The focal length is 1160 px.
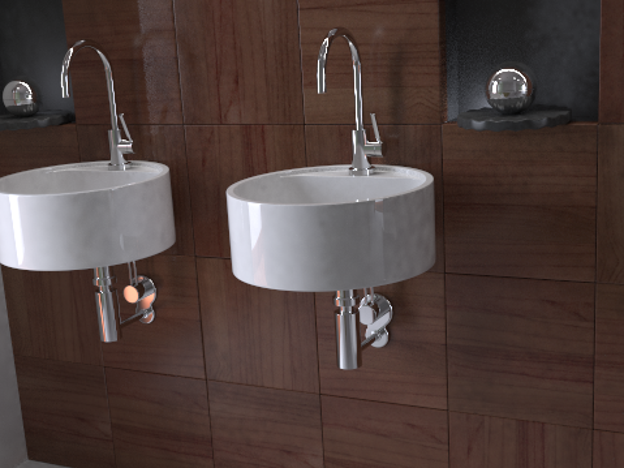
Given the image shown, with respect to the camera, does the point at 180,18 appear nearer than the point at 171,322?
Yes

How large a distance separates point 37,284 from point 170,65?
74cm

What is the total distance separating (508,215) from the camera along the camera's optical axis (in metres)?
2.41

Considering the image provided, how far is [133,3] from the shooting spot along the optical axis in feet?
8.85

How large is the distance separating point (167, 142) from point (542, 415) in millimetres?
1061

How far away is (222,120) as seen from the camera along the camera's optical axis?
2.67 meters

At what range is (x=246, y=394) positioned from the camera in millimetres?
2812

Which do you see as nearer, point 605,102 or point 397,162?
point 605,102

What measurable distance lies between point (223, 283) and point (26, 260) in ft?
1.65

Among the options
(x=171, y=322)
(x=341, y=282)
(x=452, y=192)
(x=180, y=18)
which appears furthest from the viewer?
(x=171, y=322)

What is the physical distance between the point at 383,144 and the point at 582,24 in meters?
0.45

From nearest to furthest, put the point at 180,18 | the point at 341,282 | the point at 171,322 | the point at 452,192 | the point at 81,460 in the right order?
the point at 341,282
the point at 452,192
the point at 180,18
the point at 171,322
the point at 81,460

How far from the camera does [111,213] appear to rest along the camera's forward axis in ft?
8.07

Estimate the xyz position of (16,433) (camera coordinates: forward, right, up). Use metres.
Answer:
(3.16, -0.83, -0.56)

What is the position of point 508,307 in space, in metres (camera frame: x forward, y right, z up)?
(2.46, 0.41, -0.15)

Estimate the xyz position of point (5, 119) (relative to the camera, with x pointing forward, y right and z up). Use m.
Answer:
(2.88, -0.77, 0.29)

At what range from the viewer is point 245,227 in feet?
7.34

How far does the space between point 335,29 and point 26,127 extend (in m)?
0.90

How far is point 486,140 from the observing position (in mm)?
2399

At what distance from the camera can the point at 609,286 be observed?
2355 millimetres

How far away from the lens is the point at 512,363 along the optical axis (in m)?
2.48

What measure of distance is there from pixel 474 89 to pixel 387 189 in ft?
0.96

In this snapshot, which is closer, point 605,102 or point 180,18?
point 605,102
